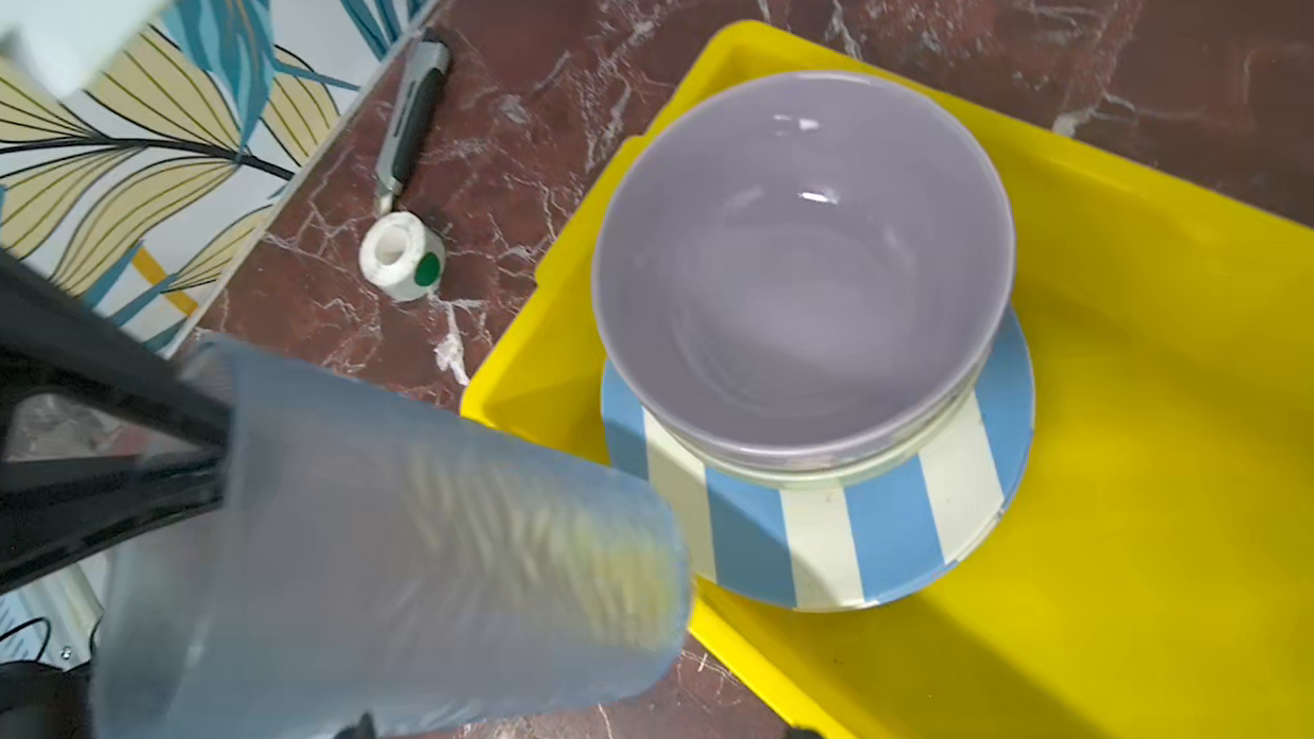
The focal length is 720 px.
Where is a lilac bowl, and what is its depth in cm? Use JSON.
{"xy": [803, 249], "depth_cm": 32.7}
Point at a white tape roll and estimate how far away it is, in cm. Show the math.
Position in the image: (401, 249)
Endpoints: (368, 231), (438, 283)
Span in the image = √((438 − 368)² + (283 − 231)²) = 87 px
Actual span ≈ 6.2 cm
Depth = focal length × actual span / span in the image = 720 × 6.2 / 87 = 51.3 cm
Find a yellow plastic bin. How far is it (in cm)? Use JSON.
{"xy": [1227, 722], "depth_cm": 28.8}
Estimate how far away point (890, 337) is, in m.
0.294
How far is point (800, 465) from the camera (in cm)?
26.1
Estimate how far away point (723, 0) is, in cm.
50.3
